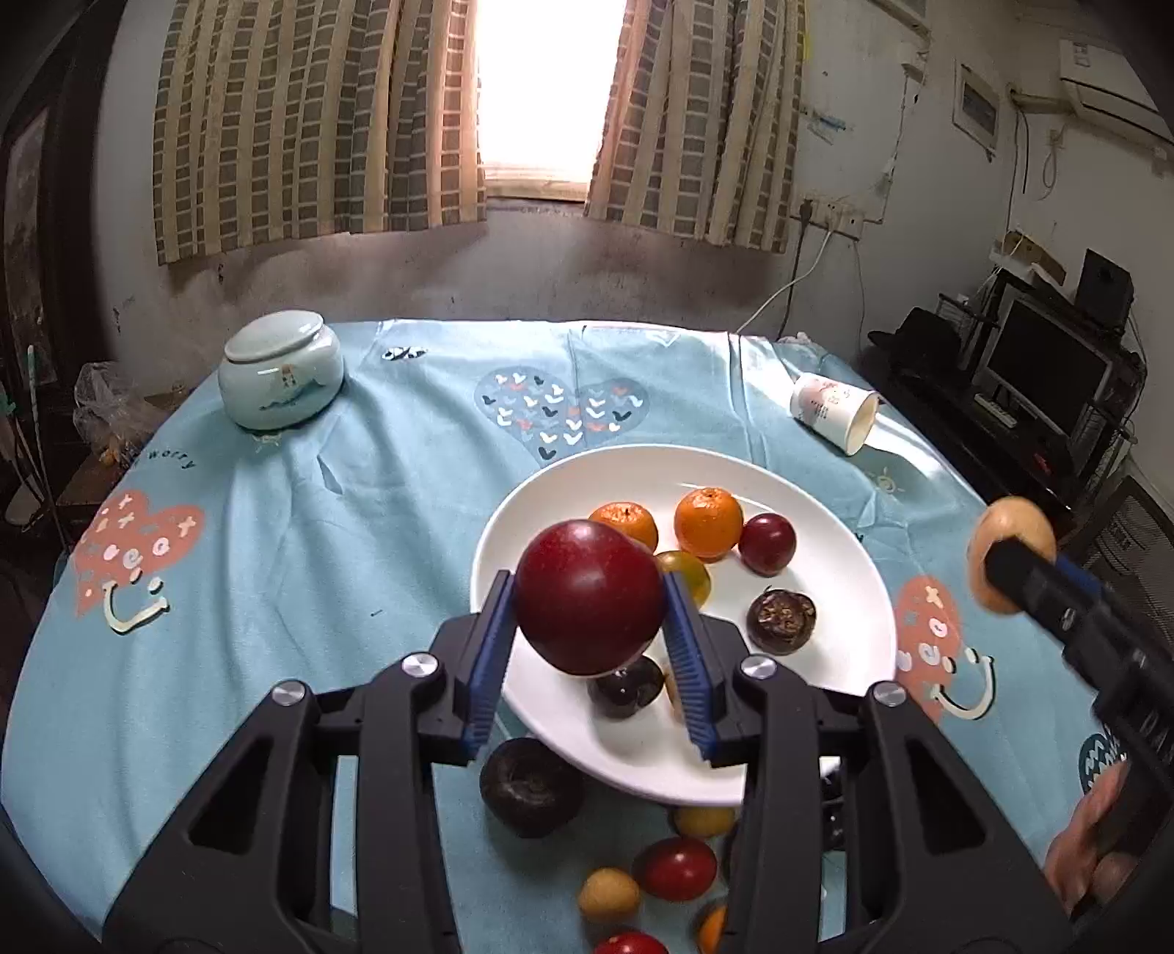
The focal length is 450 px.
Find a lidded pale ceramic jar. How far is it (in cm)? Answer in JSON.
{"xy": [281, 378], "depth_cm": 32.9}
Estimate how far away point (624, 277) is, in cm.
100.2
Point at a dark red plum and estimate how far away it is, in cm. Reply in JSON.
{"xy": [588, 596], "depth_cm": 9.9}
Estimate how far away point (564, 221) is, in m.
0.903
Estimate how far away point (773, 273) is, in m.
1.019
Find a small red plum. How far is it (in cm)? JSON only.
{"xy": [767, 543], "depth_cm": 27.0}
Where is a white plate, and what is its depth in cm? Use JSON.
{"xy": [866, 587], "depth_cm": 25.0}
